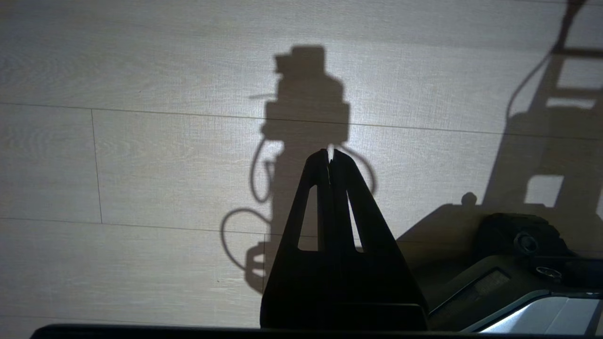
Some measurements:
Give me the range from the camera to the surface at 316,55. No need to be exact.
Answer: 47 centimeters
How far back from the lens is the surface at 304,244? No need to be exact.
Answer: 53 centimeters
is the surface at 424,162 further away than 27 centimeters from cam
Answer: yep
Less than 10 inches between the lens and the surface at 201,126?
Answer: nope
